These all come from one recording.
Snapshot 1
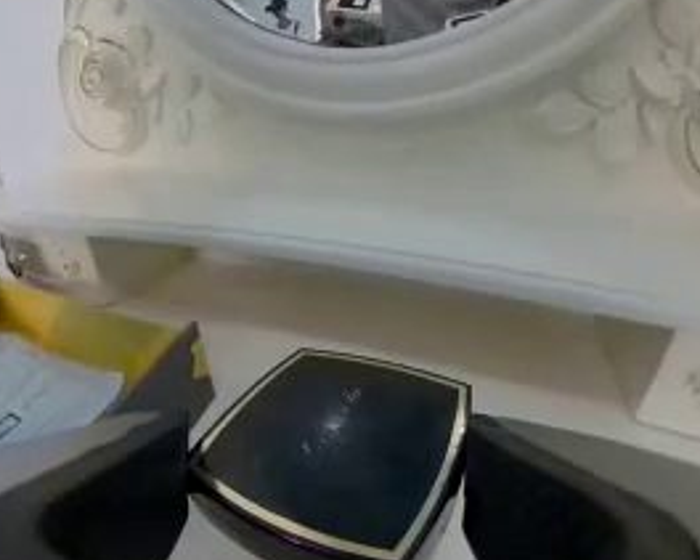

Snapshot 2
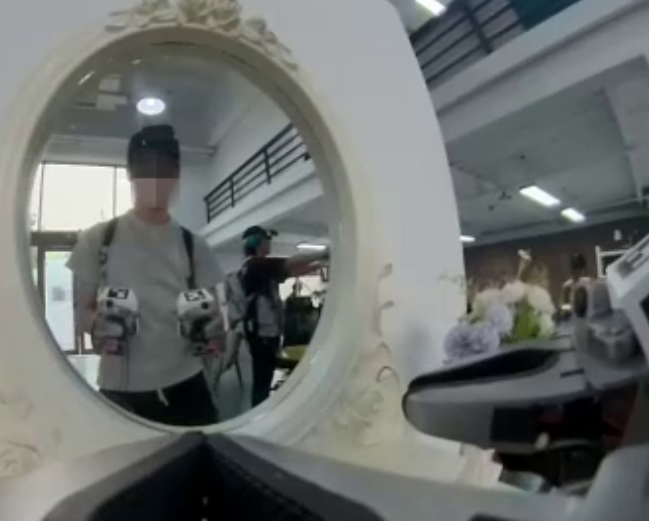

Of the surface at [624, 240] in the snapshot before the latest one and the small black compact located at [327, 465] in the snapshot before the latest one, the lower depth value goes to the small black compact located at [327, 465] in the snapshot before the latest one.
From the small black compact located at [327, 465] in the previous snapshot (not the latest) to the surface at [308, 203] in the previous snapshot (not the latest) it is 18.4 cm.
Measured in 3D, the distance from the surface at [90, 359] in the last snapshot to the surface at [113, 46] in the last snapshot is 41.4 cm.
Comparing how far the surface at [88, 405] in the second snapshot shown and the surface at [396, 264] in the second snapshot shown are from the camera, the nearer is the surface at [88, 405] in the second snapshot shown.
